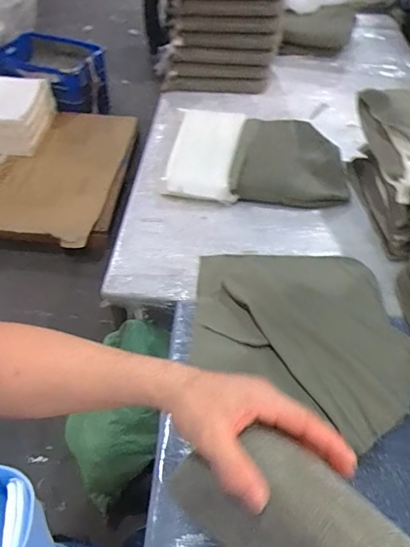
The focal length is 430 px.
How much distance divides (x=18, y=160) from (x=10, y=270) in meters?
0.719

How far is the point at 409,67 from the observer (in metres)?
2.064

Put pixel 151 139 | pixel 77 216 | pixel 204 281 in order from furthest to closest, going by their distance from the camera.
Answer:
pixel 77 216 > pixel 151 139 > pixel 204 281

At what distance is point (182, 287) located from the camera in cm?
112.6

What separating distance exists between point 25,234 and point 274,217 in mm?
1281

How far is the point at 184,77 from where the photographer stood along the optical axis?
1.866 meters

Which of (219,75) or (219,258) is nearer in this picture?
(219,258)

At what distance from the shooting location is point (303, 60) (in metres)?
2.018

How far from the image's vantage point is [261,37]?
175.9 centimetres

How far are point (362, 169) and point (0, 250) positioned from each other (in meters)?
1.618

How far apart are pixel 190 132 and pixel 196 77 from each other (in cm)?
51.5

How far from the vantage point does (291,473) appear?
0.348 meters

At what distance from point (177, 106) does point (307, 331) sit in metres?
1.168

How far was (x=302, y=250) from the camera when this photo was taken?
4.052 feet

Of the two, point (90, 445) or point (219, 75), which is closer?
point (90, 445)

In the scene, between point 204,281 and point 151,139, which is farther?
point 151,139

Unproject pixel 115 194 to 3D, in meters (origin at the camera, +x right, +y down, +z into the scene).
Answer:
(-0.465, -0.410, 2.249)

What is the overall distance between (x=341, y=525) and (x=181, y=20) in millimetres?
1778

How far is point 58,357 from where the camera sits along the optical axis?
420mm

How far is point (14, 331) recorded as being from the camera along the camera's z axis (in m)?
0.439

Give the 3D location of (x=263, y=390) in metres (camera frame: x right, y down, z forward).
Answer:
(0.050, 0.102, 0.376)

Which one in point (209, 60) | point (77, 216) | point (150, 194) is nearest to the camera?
point (150, 194)

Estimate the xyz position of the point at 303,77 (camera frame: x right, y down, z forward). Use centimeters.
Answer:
(44.5, -88.5, 196.4)
